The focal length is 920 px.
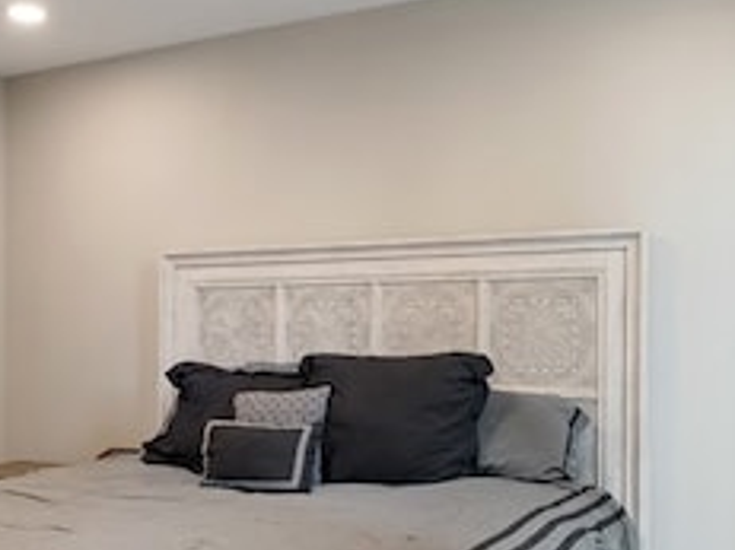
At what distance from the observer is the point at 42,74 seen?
4.29 meters

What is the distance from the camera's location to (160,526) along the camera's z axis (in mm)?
2037

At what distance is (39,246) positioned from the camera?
422 centimetres

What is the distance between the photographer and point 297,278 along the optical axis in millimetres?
3573

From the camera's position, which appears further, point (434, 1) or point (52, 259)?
point (52, 259)

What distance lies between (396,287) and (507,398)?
2.04 feet

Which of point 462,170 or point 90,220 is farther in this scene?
point 90,220

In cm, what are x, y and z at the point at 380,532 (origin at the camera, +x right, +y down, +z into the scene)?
(2, 58, 202)

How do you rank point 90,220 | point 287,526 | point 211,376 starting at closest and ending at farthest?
point 287,526 → point 211,376 → point 90,220

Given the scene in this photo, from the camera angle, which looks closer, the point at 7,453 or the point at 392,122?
the point at 392,122

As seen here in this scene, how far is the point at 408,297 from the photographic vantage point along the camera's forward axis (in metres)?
3.38

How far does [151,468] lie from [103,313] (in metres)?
1.23

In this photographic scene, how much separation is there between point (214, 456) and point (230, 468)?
0.08 meters

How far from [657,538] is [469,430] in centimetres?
72

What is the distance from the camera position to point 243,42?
151 inches

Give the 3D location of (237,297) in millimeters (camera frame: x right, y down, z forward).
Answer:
(-534, 100, 3683)

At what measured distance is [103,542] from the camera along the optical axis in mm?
1842

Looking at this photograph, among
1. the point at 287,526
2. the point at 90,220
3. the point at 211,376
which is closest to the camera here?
the point at 287,526

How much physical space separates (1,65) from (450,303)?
7.81 ft

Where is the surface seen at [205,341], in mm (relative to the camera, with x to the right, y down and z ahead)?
(-674, 283, 3732)

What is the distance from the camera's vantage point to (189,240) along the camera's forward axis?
3882 millimetres

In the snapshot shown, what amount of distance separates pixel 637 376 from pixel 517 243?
600 mm

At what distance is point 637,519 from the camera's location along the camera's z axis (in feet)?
9.69
